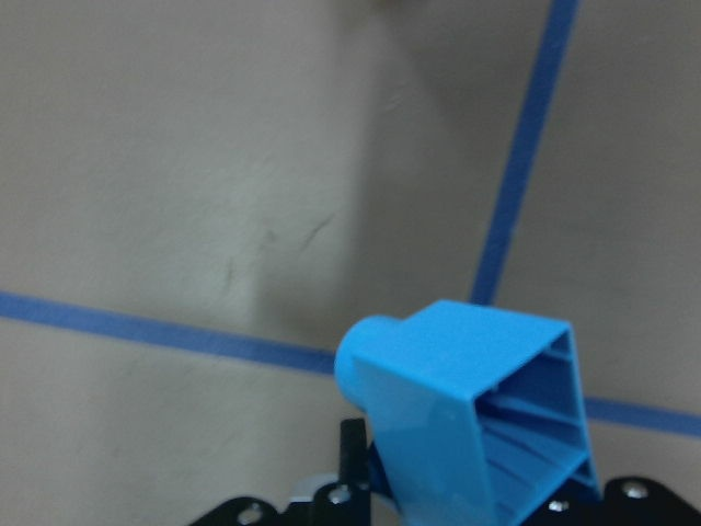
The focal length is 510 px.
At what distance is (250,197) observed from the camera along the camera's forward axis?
19.5 centimetres

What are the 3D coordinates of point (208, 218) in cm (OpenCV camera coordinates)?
(-5.6, -1.8, 19.6)

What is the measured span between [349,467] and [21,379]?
0.507 feet

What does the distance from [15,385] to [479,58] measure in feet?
0.732

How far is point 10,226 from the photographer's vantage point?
0.633ft

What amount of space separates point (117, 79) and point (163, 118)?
0.82 inches

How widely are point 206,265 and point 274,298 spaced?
2.9 cm

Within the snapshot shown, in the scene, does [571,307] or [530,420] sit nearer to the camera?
[530,420]

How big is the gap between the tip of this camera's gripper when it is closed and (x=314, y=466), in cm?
7.1

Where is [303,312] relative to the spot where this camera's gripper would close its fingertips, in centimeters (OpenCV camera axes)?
(-3.2, -3.8, 4.5)

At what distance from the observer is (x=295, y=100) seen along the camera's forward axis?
0.189 meters

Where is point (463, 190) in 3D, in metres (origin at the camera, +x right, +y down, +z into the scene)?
(0.043, -0.029, 0.199)

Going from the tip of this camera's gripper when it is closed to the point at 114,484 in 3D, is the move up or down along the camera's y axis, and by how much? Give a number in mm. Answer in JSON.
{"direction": "down", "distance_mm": 36}

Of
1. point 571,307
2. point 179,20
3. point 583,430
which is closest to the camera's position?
point 583,430

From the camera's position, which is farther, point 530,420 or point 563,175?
point 563,175

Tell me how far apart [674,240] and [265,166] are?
167 millimetres

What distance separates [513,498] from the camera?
0.355ft

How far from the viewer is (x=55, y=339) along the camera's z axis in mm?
202

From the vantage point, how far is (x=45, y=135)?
187 millimetres

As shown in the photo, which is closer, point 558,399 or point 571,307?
point 558,399

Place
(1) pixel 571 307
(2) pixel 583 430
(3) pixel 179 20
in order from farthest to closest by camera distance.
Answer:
(1) pixel 571 307 → (3) pixel 179 20 → (2) pixel 583 430

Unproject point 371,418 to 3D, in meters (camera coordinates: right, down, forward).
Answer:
(0.004, 0.037, 0.124)

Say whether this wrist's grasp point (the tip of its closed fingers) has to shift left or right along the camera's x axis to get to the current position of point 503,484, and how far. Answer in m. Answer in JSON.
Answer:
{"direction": "right", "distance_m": 0.021}

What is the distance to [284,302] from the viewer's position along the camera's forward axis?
8.04 inches

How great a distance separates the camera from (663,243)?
207mm

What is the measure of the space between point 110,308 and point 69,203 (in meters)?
0.043

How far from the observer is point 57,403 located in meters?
0.207
